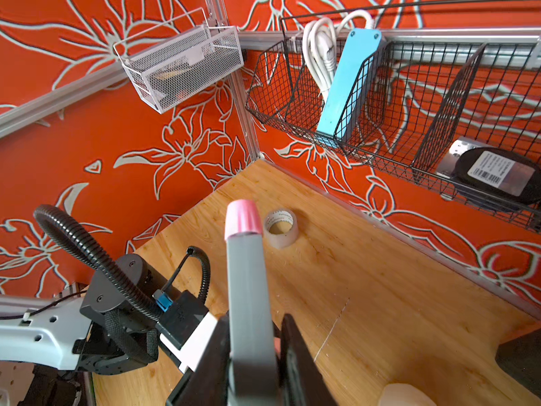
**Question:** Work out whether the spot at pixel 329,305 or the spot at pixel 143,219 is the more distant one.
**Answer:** The spot at pixel 143,219

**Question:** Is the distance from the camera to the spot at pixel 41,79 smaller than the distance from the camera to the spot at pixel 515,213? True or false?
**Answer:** False

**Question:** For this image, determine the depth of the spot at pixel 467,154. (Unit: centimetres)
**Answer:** Approximately 30.2 centimeters

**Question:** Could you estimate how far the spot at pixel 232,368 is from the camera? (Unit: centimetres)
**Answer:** Approximately 6.8 centimeters

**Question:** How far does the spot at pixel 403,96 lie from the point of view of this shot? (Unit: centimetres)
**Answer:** Approximately 40.8 centimeters

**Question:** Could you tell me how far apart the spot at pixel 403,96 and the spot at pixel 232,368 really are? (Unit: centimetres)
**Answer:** Approximately 47.2 centimeters

